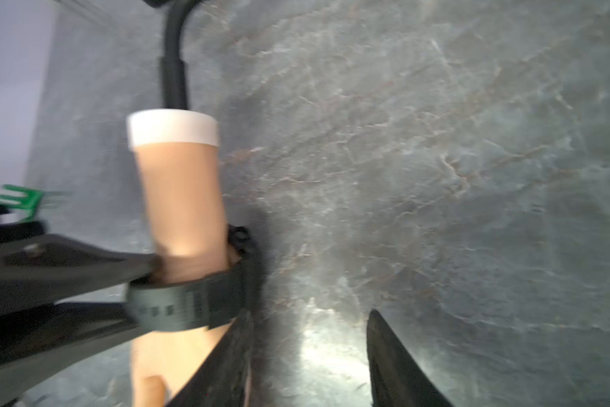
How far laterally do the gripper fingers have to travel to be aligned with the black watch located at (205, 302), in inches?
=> 2.1 inches left.
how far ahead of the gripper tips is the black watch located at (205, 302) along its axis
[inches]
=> 0.8 inches.
